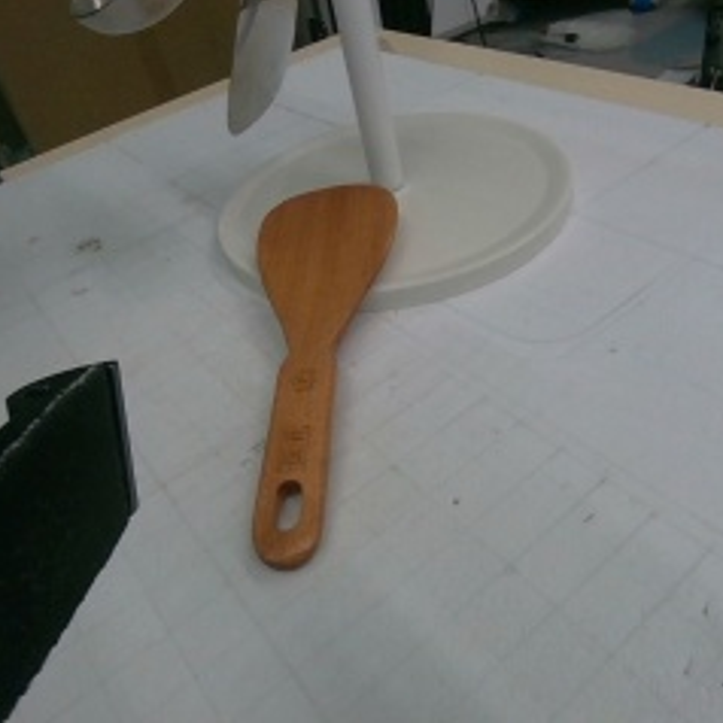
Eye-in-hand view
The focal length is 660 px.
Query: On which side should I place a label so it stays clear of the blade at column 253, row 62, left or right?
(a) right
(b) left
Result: (a)
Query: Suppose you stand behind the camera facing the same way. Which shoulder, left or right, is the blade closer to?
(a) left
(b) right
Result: (a)
